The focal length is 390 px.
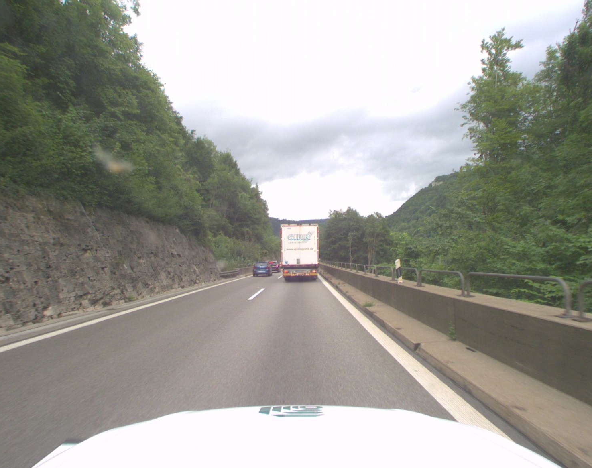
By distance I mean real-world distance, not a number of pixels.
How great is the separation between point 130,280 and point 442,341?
1316 centimetres

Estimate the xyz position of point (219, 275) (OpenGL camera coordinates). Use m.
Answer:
(-6.37, -3.49, -31.93)

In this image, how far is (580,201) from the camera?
15326 mm

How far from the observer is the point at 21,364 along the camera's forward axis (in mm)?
5699

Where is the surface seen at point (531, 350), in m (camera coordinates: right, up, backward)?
(2.63, -1.29, -4.36)

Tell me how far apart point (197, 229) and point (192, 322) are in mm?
21080

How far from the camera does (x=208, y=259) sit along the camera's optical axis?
1191 inches

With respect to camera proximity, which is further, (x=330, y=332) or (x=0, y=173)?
(x=0, y=173)

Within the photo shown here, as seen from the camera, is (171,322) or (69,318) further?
(69,318)

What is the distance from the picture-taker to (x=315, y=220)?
2545 cm

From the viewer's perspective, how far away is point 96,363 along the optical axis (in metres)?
5.76

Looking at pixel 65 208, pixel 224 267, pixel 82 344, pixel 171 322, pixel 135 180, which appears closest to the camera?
pixel 82 344

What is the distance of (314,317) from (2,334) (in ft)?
23.5

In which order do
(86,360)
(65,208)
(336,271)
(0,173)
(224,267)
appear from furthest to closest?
(224,267) → (336,271) → (65,208) → (0,173) → (86,360)

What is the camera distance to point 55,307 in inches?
414

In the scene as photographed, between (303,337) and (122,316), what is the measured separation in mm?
6035

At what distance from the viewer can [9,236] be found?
32.5ft

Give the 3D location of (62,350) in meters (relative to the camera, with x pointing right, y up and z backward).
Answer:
(-4.10, -2.02, -6.59)

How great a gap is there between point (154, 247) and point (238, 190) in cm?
6135

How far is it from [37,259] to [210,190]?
2737 inches

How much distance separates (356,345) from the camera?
682 centimetres

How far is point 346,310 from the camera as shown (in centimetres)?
1148

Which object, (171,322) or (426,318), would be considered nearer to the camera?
(426,318)
